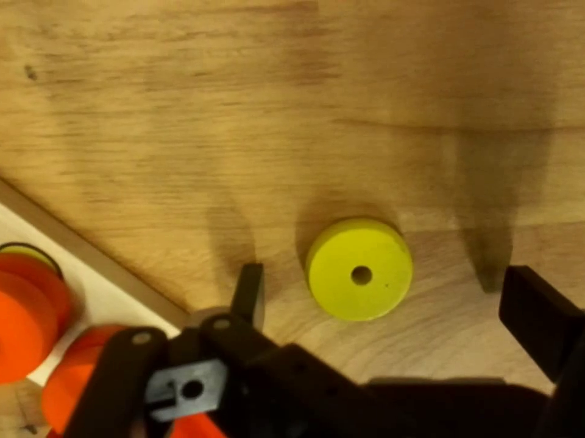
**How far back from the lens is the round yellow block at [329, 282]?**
15.2 cm

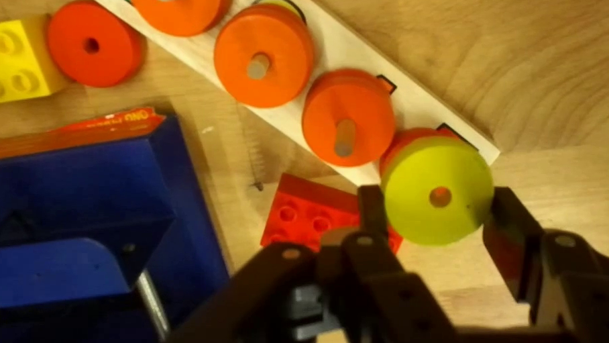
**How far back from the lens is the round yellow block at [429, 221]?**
15.6 cm

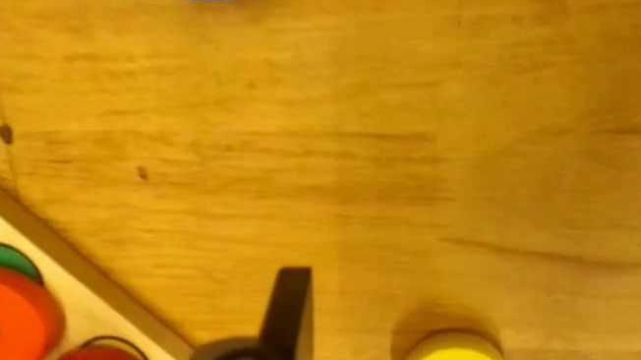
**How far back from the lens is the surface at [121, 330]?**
23.7 cm

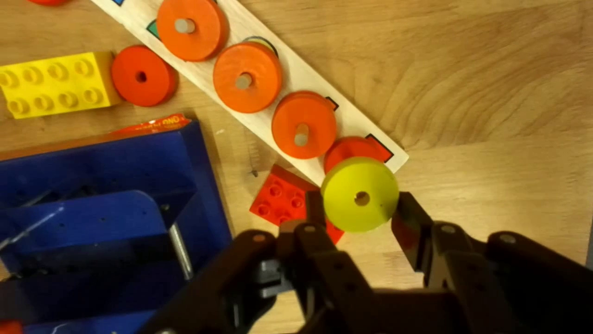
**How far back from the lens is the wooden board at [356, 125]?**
21.3 cm

